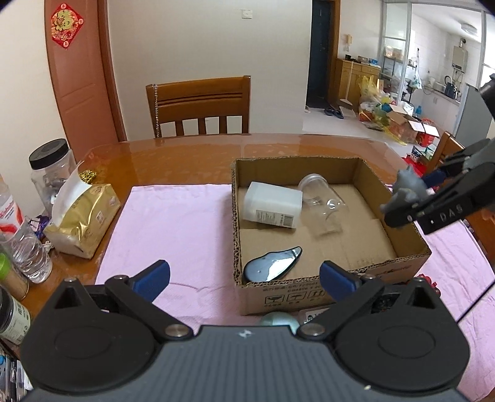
From the camera's point of view, which is nearer: the open cardboard box or the pink cloth?
Answer:
open cardboard box
How wide does the white plastic container measure? Use inches. Roughly is fine. Number only.
Answer:
3
Give the 3D distance separating the pink cloth at column 173, row 222 and the open cardboard box at column 411, row 244. Use inches. Roughly is fine. Number only.
Answer:
15
i need the depth for the gold tissue pack
Use inches. Roughly is fine. Number only.
Answer:
12
Find the distance between the black-lidded jar and the camera. Use inches. Roughly is fine. Number only.
Answer:
12
